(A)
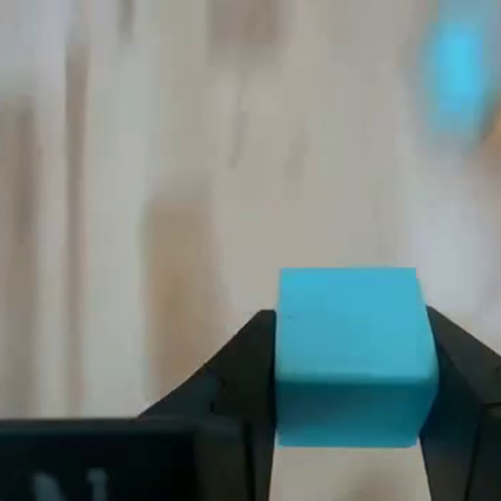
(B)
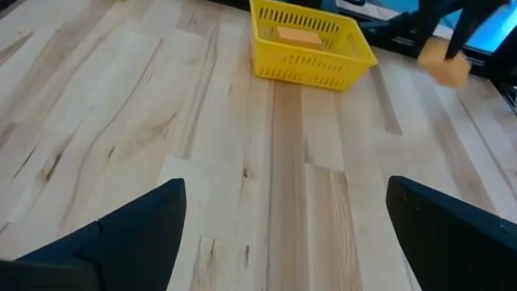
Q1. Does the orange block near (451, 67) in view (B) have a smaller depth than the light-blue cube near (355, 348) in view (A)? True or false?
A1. false

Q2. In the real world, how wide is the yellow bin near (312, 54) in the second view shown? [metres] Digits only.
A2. 0.155

